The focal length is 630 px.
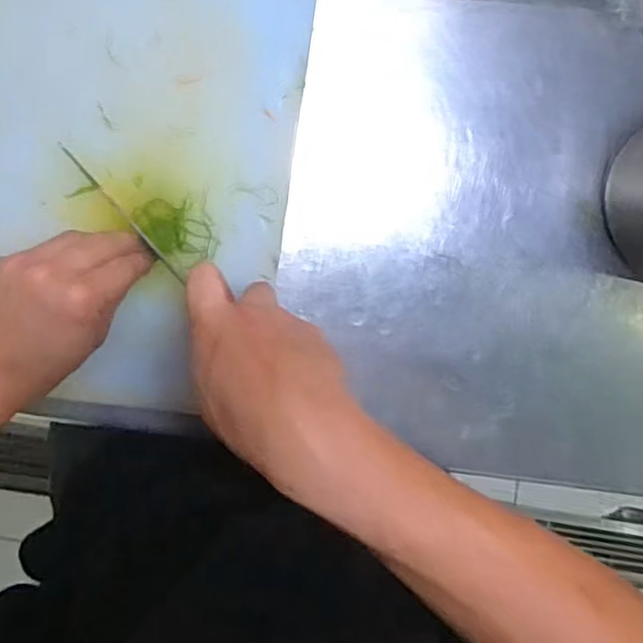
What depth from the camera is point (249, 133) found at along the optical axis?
418mm

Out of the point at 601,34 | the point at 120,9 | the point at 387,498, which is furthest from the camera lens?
the point at 601,34

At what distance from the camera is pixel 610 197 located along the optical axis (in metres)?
0.503

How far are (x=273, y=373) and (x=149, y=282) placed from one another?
0.145 metres

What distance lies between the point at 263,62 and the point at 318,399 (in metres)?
0.232

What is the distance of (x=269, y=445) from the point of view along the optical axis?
32.2 cm

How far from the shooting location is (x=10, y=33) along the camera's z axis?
37.9 centimetres

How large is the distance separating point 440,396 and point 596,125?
9.55 inches

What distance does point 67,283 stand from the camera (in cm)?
32.3

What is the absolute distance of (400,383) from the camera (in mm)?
504

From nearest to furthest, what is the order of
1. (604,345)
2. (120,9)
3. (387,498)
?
(387,498)
(120,9)
(604,345)

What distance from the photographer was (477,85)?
1.569ft

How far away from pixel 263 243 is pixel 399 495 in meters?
0.190

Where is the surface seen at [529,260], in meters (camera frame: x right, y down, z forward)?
(0.158, -0.051, 0.508)

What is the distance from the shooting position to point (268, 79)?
413 millimetres

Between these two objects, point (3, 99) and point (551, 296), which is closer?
point (3, 99)

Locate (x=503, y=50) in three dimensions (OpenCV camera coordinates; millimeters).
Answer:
(140, -208, 471)

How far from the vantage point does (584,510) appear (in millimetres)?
1523

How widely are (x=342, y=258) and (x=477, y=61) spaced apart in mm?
185

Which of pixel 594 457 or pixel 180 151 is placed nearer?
pixel 180 151

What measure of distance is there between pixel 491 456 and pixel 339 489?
246 mm

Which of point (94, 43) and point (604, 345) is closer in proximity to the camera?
point (94, 43)

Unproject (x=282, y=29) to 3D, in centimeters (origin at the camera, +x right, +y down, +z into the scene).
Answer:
(-2.6, -20.1, 40.9)
